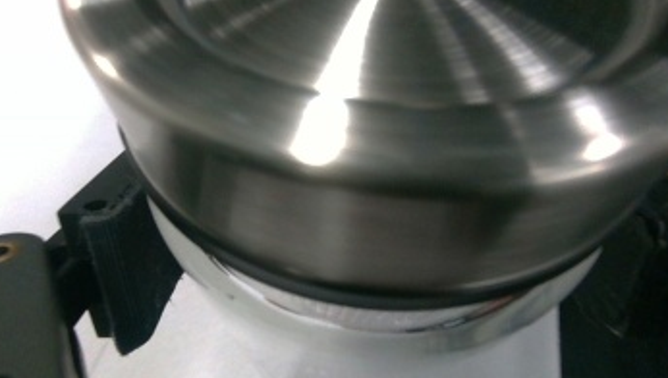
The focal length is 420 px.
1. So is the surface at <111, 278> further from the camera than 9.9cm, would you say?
no
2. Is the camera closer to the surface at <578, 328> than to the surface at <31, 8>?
yes
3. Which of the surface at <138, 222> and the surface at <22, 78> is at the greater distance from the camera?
surface at <22, 78>
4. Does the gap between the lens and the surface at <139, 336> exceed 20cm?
no
